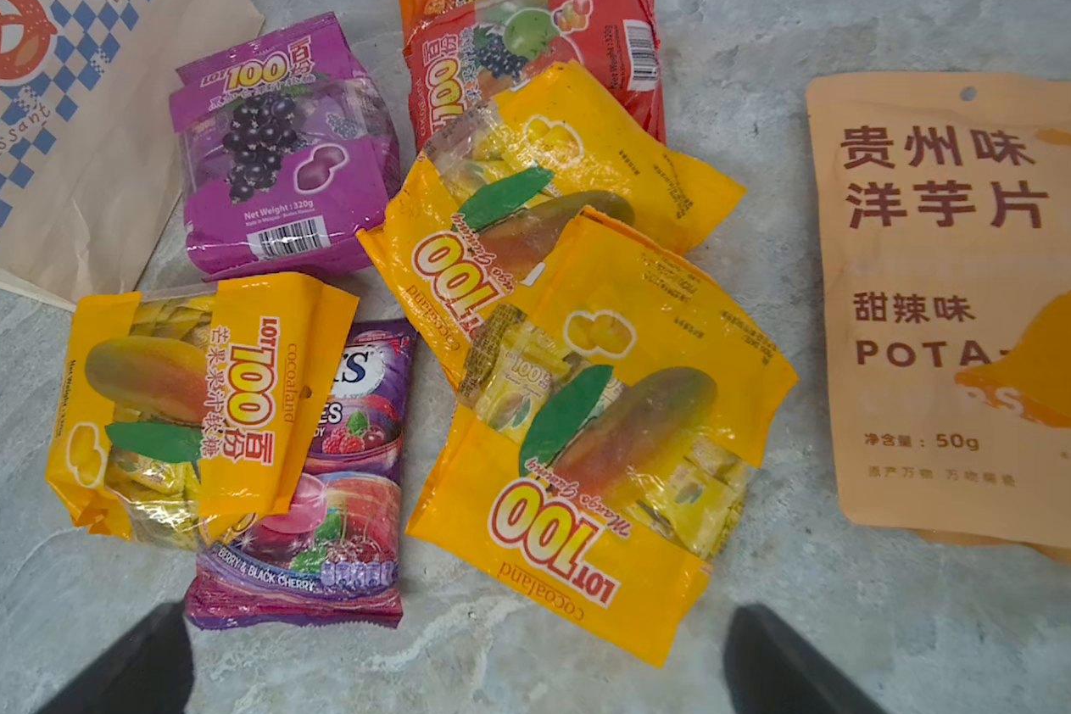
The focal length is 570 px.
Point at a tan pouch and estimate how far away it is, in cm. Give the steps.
Pixel: (993, 312)
Edge pixels: (1010, 75), (1047, 556)
Apparent size = √((1047 - 1010)² + (556 - 75)²) = 482 px
True size ≈ 26.2 cm
Depth = focal length × true size / apparent size = 570 × 26.2 / 482 = 31.0 cm
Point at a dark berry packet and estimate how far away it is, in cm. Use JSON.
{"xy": [323, 490], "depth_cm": 32.0}
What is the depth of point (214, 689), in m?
0.33
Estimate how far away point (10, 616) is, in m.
0.36
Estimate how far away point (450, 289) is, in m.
0.32
